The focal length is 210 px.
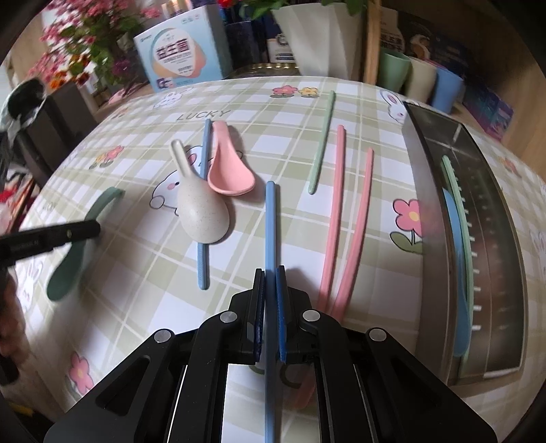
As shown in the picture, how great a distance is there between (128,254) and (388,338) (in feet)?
0.622

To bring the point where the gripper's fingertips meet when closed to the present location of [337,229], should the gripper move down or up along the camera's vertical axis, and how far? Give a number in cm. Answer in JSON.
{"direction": "up", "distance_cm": 3.4}

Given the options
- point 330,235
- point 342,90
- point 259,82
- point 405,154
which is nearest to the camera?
point 330,235

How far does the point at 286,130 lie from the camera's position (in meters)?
0.221

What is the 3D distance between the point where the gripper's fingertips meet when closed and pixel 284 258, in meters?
0.020

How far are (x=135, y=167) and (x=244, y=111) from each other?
164 mm

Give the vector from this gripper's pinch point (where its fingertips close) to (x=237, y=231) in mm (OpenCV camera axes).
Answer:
(-24, -33, 24)

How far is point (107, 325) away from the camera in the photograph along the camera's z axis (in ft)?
0.382

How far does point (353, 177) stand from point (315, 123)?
0.098 metres

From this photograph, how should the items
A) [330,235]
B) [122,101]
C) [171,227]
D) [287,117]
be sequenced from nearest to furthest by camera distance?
[330,235] → [171,227] → [287,117] → [122,101]

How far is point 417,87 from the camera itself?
0.273m

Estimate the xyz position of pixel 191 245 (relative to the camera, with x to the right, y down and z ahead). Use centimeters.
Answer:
(-5.8, 1.4, 15.0)

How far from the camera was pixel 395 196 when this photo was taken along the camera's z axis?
0.156 meters

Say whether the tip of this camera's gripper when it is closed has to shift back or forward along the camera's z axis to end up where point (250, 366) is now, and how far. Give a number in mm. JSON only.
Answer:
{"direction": "back", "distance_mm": 29}

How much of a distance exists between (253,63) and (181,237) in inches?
24.02

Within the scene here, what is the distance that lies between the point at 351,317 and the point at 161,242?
0.489 ft

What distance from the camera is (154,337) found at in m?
0.061

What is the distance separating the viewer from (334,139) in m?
0.204

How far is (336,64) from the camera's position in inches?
11.48

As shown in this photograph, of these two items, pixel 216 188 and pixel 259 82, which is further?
pixel 259 82

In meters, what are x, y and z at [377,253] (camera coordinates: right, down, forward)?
(0.075, 0.019, 0.131)

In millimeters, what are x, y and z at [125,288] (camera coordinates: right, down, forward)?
(-114, 50, 134)

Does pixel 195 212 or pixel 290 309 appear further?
pixel 195 212

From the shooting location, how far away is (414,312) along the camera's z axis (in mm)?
104

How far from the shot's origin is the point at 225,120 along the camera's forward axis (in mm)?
253

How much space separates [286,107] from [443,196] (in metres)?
0.229

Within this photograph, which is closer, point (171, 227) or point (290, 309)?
point (290, 309)
